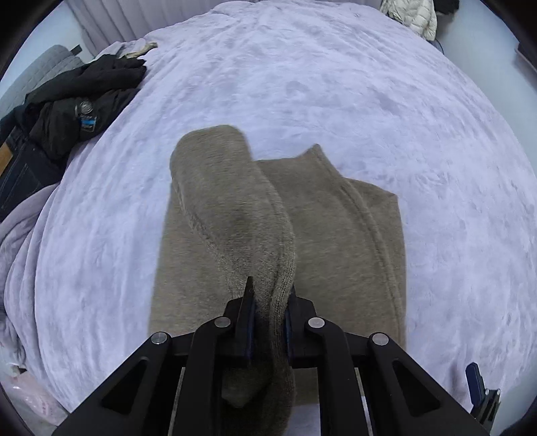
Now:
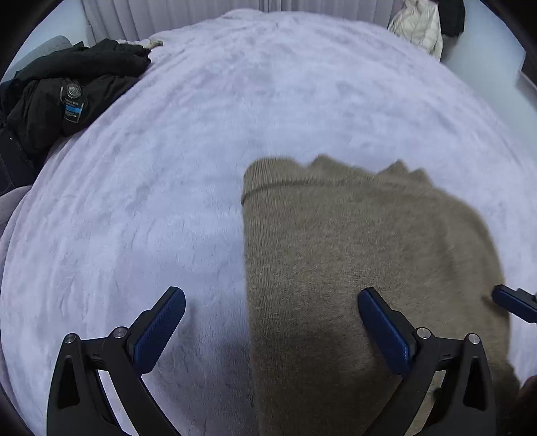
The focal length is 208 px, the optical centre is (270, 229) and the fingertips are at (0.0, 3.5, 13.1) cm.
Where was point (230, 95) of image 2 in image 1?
[204, 107]
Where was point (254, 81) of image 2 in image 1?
[223, 92]
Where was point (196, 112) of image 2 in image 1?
[180, 123]
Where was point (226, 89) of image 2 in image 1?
[202, 101]
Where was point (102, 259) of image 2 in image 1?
[126, 226]
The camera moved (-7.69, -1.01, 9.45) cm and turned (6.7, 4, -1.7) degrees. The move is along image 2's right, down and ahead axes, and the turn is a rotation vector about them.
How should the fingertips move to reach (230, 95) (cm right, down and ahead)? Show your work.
Same point in image 1: (204, 107)
Lens distortion: too large to triangulate
Depth ≈ 21.5 cm
Right of the camera ≈ -4.9 cm
Down from the camera ≈ -16.6 cm
From the fingertips = (right, down, depth) - fingertips = (-4.9, -16.6, 21.5) - (0.0, 3.5, 13.1) = (-4.9, -20.1, 8.4) cm
Between the fingers? no
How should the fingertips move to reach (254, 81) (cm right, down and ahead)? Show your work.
Same point in image 1: (223, 92)
Lens distortion: too large to triangulate
Depth ≈ 23.0 cm
Right of the camera ≈ -2.1 cm
Down from the camera ≈ -20.1 cm
From the fingertips = (right, down, depth) - fingertips = (-2.1, -20.1, 23.0) - (0.0, 3.5, 13.1) = (-2.1, -23.6, 9.9) cm
Between the fingers? no
